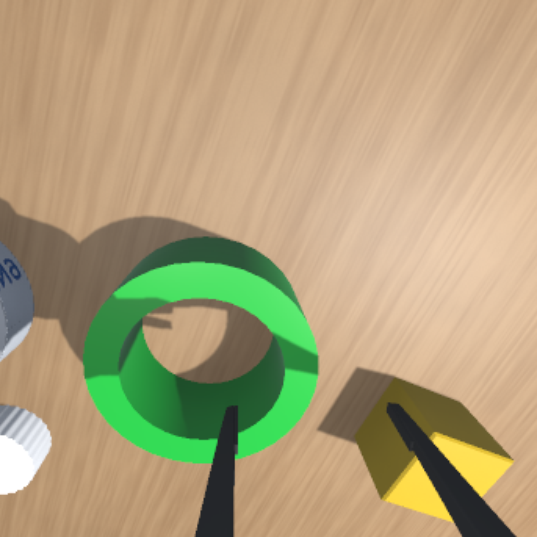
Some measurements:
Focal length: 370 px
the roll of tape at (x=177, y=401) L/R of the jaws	left
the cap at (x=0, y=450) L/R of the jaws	left
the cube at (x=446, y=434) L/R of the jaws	right
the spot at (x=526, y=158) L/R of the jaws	right
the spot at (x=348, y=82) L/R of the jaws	right
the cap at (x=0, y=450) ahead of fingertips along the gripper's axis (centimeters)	4
